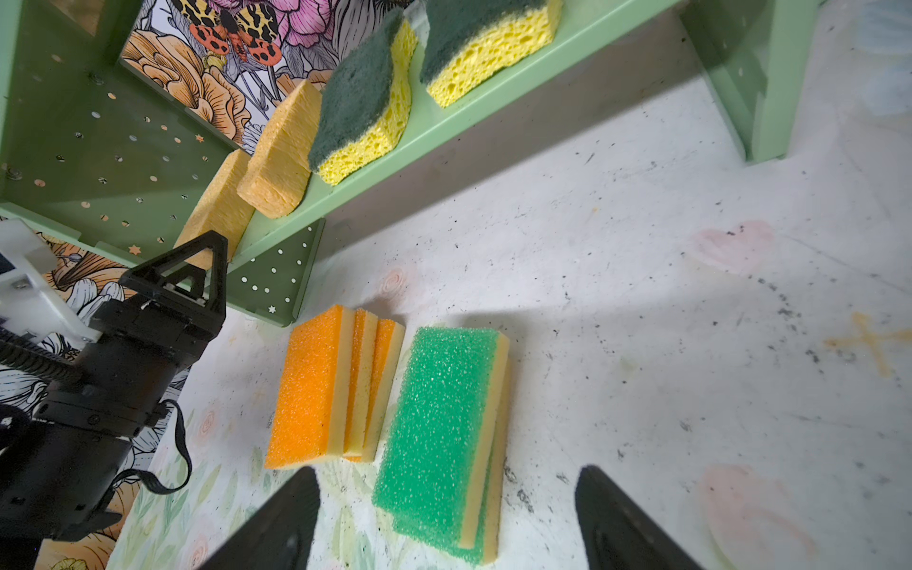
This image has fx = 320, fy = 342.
1. In a camera frame with z pointing forward, is the z-offset from the green-topped sponge at <429, 488> to the orange sponge at <365, 319> negative or positive? Format: JSON
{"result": "positive"}
2. In a left-right flipped copy of this image, is the gripper to the right or left of the orange sponge at <365, 319>? Format: JSON
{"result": "left"}
